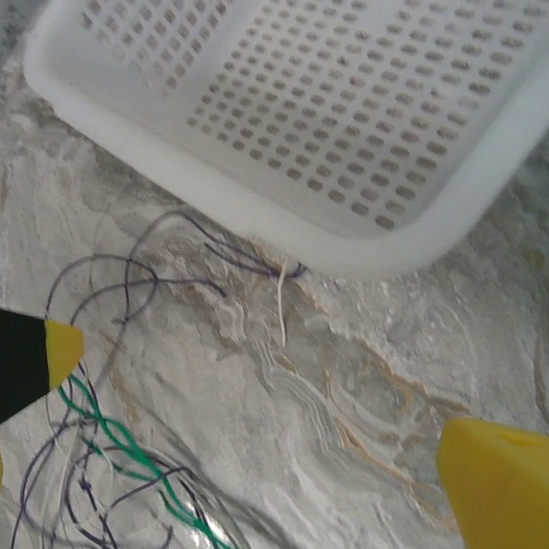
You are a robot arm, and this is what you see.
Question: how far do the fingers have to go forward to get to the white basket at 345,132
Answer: 8.1 in

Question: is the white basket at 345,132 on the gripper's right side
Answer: yep

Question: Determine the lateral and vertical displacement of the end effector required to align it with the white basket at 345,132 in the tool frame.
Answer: right: 3.1 in, then up: 1.4 in

